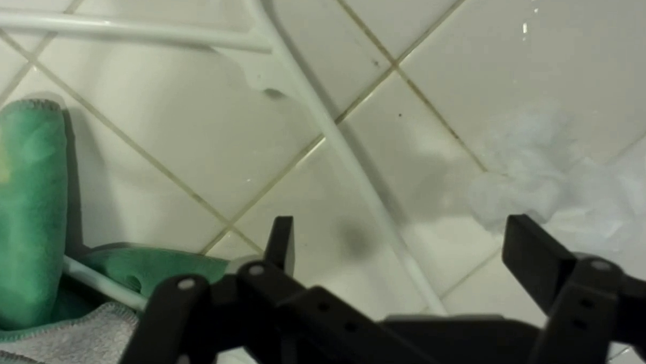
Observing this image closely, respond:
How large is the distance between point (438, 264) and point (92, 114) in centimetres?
18.5

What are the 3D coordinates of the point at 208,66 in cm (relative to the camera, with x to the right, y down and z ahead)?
(-5.0, -5.1, 17.3)

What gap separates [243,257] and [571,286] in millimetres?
149

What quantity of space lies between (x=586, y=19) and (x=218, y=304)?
0.191 meters

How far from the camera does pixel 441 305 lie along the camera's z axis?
21.9 centimetres

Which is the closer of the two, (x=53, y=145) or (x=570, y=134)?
(x=53, y=145)

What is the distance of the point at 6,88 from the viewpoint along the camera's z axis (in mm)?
174

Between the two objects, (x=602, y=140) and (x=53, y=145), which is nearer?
(x=53, y=145)

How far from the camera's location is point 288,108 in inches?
7.11

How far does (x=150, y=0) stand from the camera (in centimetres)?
16.4

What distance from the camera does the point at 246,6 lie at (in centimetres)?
16.6

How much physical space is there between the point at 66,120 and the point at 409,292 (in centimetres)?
19.0

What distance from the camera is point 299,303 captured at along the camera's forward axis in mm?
92

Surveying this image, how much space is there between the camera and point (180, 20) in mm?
167

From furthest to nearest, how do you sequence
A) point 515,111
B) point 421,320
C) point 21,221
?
point 515,111
point 21,221
point 421,320

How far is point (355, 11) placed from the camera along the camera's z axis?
0.552 ft

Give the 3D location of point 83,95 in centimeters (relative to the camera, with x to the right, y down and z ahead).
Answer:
(-10.6, -3.8, 17.6)
